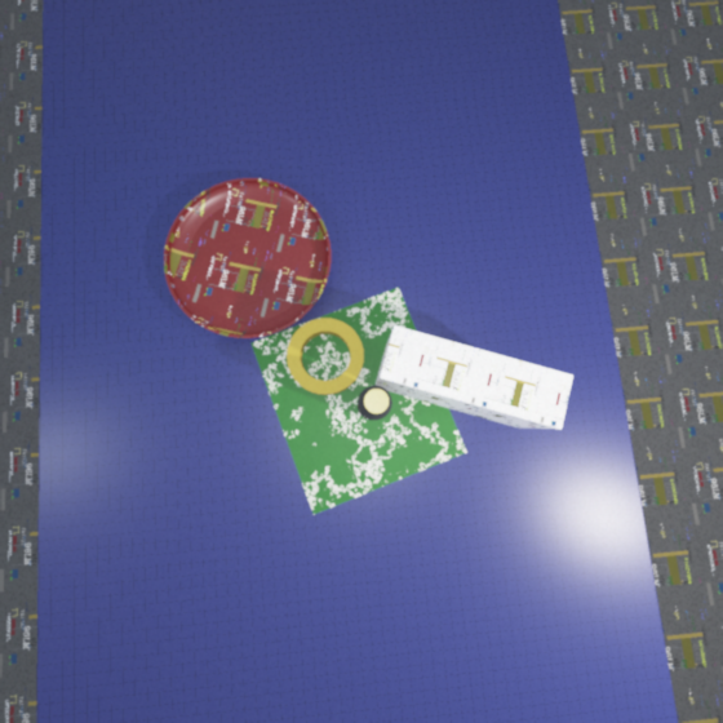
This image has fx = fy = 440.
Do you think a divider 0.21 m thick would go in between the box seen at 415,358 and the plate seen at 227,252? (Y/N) N.
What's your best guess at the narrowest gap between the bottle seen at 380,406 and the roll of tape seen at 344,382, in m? 0.02
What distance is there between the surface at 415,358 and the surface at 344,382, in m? 0.16
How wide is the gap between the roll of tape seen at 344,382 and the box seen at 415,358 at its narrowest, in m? 0.03
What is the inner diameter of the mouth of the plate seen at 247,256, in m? 0.25
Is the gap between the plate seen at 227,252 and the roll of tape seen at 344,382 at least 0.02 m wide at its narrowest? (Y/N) N.
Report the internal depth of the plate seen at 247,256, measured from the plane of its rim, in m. 0.02
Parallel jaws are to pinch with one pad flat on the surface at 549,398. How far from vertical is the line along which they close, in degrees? 0
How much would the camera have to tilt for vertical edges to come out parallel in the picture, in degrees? 82
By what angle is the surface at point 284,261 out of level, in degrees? 0
